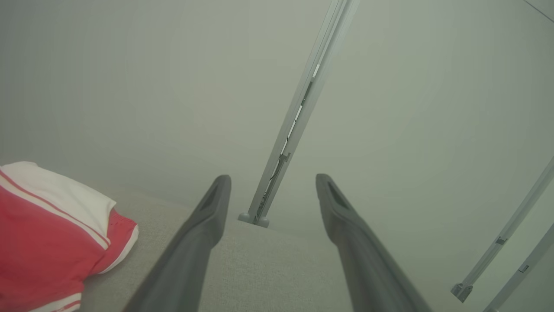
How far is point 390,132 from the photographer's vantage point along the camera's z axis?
718 mm

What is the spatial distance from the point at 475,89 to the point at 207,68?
2.870 feet

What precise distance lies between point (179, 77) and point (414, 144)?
792 millimetres

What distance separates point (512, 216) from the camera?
0.84 meters

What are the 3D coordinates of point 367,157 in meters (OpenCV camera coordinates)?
(0.317, 0.020, 0.735)

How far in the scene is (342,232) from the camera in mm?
76

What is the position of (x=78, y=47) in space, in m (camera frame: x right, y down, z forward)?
(-0.539, -0.287, 0.553)

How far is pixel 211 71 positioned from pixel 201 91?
66 millimetres

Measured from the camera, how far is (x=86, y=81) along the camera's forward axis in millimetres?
580

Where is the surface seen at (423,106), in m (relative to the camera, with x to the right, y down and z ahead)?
(0.494, -0.151, 0.702)

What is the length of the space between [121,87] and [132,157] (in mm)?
207

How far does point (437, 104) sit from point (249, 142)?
2.105 ft

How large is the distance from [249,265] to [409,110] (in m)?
0.69

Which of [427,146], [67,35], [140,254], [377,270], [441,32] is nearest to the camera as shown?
[377,270]

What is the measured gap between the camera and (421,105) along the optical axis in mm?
699

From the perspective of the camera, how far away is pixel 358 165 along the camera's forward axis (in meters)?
0.74

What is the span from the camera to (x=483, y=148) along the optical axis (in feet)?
2.47

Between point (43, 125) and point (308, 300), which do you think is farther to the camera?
point (43, 125)

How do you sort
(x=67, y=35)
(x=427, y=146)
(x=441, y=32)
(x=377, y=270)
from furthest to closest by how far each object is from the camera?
1. (x=427, y=146)
2. (x=441, y=32)
3. (x=67, y=35)
4. (x=377, y=270)

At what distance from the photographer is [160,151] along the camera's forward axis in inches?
25.80

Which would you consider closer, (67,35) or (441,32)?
(67,35)

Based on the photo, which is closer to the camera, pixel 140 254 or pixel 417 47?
pixel 140 254

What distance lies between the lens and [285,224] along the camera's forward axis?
78.0cm
